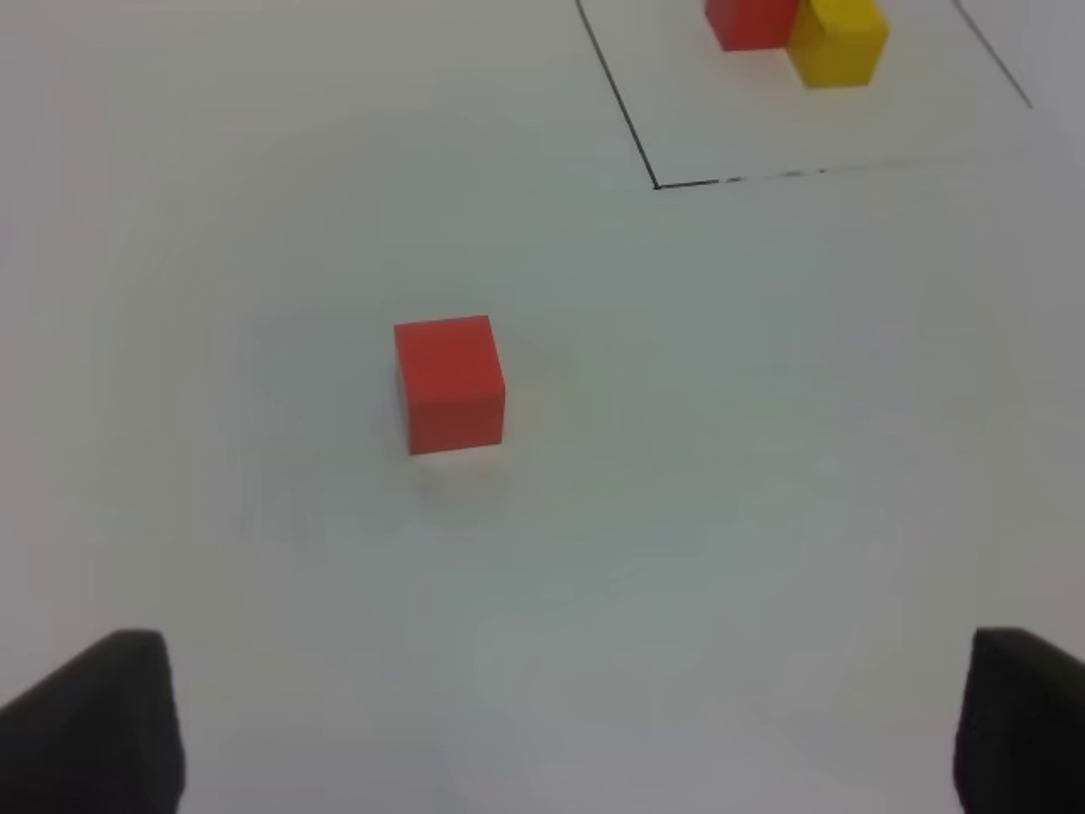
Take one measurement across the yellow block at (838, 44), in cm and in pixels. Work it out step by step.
Physical span ≈ 5.3 cm
Edges: (789, 44), (884, 44)
Apparent span = 884 - 789 = 95 px
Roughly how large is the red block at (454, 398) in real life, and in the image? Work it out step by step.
Physical span ≈ 5.4 cm
Edges: (444, 320), (461, 448)
Apparent span = √((461 - 444)² + (448 - 320)²) = 129 px
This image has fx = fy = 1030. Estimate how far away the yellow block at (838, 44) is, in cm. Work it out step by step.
Depth = focal length · physical span / apparent span = 1030 · 5.3 / 95 = 57.5 cm
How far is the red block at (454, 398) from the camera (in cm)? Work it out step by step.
Depth = focal length · physical span / apparent span = 1030 · 5.4 / 129 = 43.1 cm
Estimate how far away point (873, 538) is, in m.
0.423
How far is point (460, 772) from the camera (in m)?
0.359
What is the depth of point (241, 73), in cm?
57.1
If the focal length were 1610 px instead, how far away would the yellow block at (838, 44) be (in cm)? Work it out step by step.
Depth = focal length · physical span / apparent span = 1610 · 5.3 / 95 = 89.8 cm
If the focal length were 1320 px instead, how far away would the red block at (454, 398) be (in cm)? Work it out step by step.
Depth = focal length · physical span / apparent span = 1320 · 5.4 / 129 = 55.3 cm
